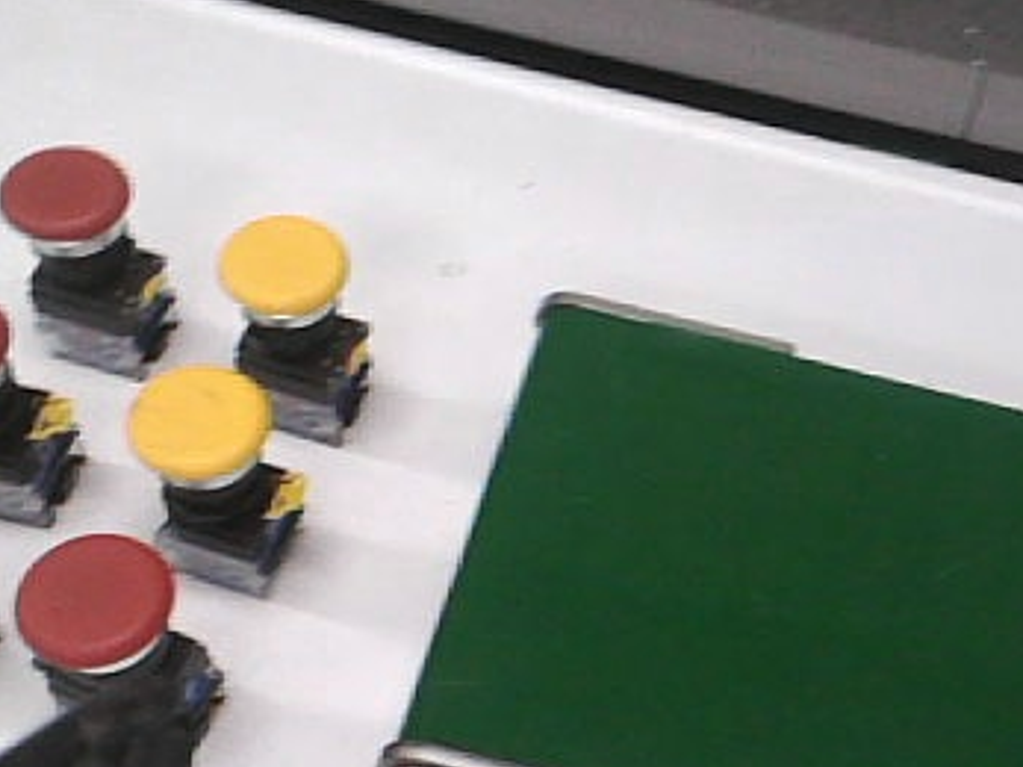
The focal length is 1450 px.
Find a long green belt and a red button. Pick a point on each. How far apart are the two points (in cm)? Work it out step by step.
Long green belt: pixel (918, 626), depth ≈ 39.7 cm
Red button: pixel (92, 597), depth ≈ 36.6 cm
Offset across the image ≈ 21.2 cm
Depth offset = 39.7 − 36.6 = 3.1 cm
Total distance = √(offset across the image² + depth offset²) = √(21.2² + 3.1²) = 21.4 cm
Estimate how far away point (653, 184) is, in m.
0.573
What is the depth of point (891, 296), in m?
0.554
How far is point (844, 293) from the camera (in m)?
0.552
